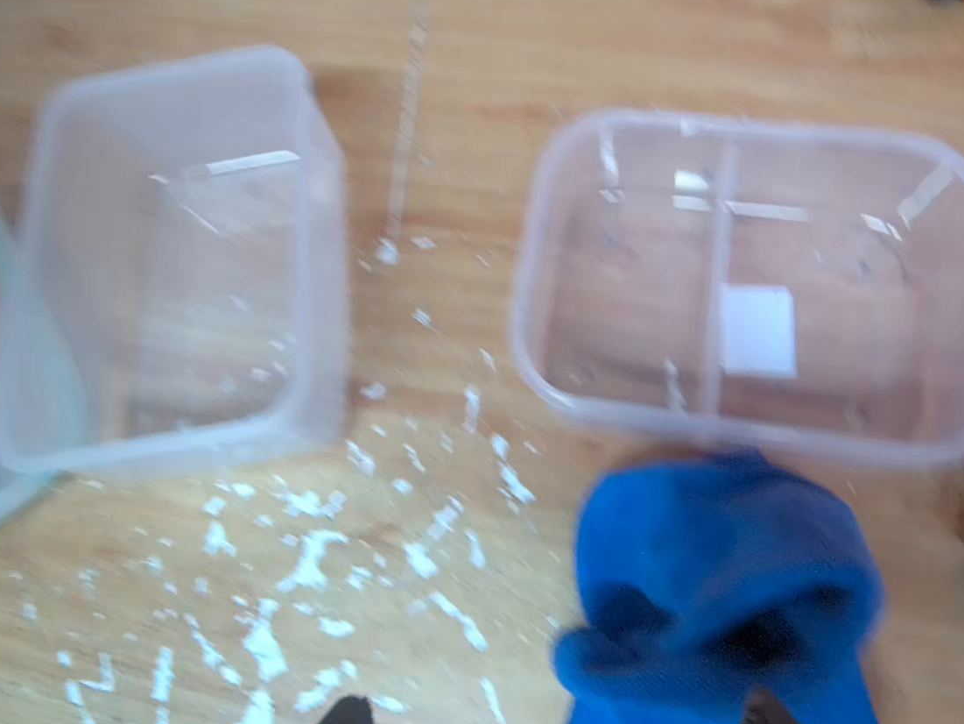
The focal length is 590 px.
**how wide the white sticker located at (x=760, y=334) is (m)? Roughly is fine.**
0.04 m.

